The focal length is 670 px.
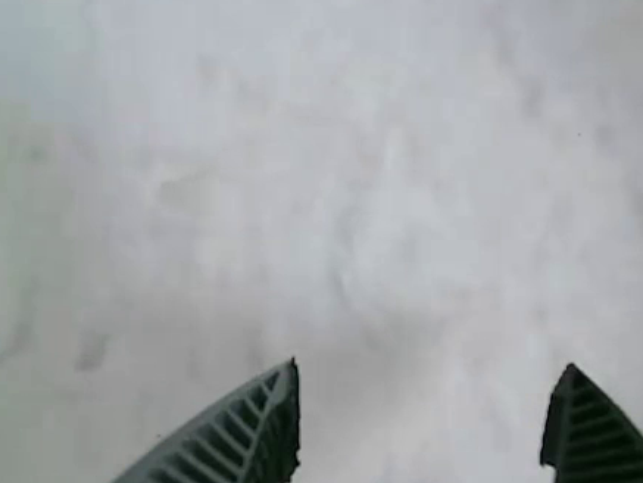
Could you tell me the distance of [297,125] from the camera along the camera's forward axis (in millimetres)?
158

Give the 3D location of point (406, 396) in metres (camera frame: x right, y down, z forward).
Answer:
(0.019, 0.035, 0.150)

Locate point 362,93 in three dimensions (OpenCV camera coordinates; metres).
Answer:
(0.010, -0.034, 0.156)

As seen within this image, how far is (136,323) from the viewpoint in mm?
161

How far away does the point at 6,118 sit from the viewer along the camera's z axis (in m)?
0.170

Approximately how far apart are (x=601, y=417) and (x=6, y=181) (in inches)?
5.69

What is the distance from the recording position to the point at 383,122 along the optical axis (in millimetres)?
155

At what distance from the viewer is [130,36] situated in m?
0.166

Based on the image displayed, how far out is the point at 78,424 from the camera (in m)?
0.161

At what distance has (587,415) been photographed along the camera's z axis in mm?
105

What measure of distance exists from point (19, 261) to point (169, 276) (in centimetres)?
3.9

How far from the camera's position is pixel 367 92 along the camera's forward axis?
0.156 metres

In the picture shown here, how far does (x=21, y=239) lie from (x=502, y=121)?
119 mm

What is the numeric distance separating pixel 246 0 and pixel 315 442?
0.105 metres

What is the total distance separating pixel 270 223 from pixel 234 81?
35 millimetres

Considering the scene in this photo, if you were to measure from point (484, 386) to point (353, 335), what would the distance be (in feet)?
0.102

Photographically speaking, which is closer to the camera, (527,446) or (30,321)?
(527,446)

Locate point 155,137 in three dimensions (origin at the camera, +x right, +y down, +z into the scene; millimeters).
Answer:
(-40, -25, 163)

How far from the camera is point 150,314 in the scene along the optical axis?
0.526 ft
